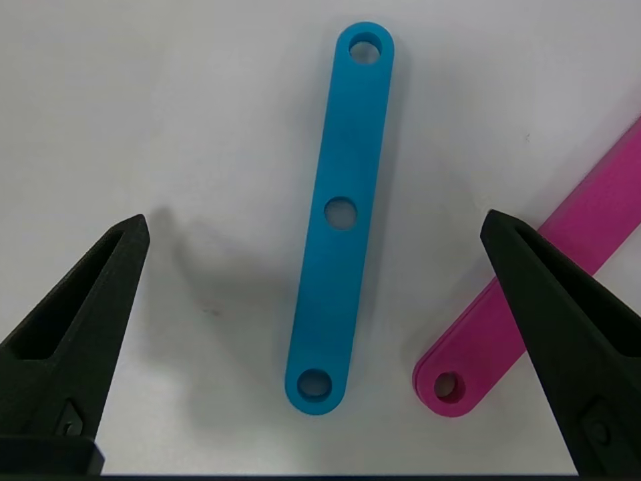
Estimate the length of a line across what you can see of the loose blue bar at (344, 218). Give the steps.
Actual span ~ 1.8 cm
Endpoints: (309, 213), (370, 223)
Apparent span = sqrt((370 - 309)**2 + (223 - 213)**2) = 62 px
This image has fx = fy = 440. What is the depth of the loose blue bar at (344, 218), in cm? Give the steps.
Distance from the camera = focal length * actual span / apparent span = 440 * 1.8 / 62 = 12.8 cm
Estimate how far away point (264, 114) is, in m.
0.140
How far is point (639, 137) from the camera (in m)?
0.127
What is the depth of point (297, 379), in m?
0.127
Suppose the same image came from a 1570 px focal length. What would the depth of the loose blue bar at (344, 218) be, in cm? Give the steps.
Distance from the camera = focal length * actual span / apparent span = 1570 * 1.8 / 62 = 45.6 cm
